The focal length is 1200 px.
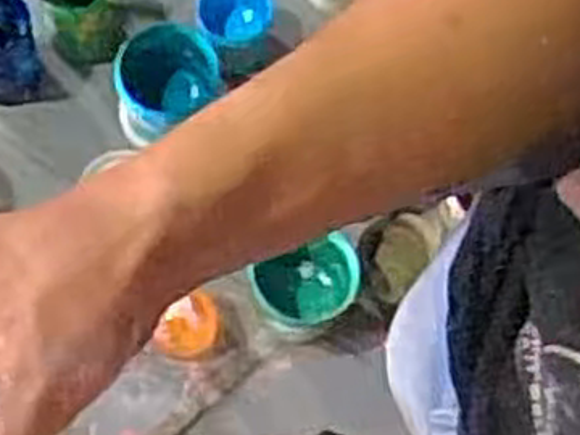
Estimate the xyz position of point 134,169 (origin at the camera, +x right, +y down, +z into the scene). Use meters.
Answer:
(-0.046, -0.014, 0.350)

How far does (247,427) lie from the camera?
1410mm

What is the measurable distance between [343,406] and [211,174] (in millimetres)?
1100

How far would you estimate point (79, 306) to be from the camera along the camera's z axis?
319 millimetres

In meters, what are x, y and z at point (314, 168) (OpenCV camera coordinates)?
(0.007, -0.015, 0.376)

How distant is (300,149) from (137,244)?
66 mm

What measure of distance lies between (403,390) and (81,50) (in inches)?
34.91

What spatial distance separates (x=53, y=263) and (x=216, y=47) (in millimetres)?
1229

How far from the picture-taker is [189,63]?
4.915ft

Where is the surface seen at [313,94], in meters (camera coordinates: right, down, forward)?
(0.007, -0.038, 0.379)

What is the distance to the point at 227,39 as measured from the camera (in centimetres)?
154.3

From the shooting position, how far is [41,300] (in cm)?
31.4

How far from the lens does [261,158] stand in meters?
0.364

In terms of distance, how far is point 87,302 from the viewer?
0.321 meters

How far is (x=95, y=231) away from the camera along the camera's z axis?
33.2 cm

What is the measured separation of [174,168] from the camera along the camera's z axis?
0.355 metres
